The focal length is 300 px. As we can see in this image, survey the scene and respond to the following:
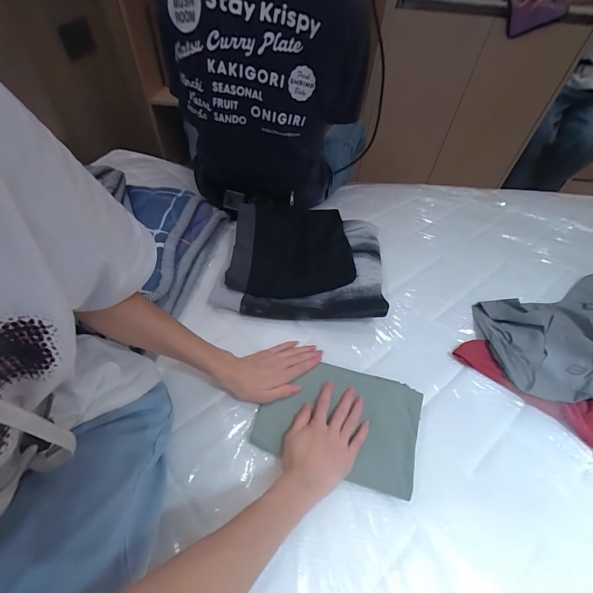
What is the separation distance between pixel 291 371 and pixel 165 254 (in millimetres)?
342

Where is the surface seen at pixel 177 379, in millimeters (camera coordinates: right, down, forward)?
(-205, 142, 520)

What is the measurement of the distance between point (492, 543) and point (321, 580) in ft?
0.742

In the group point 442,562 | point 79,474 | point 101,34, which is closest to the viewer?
point 79,474

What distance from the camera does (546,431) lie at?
0.477m

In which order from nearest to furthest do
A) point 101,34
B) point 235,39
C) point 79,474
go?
point 79,474 < point 235,39 < point 101,34

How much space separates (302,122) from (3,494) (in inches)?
28.22

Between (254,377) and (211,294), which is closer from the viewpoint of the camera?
(254,377)

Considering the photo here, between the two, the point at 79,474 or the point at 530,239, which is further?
the point at 530,239

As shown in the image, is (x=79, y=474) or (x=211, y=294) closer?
(x=79, y=474)

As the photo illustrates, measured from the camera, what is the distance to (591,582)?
37.0cm

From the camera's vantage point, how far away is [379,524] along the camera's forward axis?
0.398 m

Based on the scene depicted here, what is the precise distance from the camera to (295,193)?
2.536 feet

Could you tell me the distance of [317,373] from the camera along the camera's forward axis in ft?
1.702

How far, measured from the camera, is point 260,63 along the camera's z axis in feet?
1.837

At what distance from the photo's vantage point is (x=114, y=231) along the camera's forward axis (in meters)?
0.319

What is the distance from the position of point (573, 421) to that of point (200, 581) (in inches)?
22.43

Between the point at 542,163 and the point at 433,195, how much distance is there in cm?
81.9

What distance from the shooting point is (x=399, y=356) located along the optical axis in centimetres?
55.4

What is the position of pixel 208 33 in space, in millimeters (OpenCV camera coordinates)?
(-154, -464, 535)

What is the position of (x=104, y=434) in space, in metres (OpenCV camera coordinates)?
(-0.229, 0.165, 0.362)

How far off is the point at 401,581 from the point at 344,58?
93.7 cm

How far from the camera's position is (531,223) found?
31.78 inches
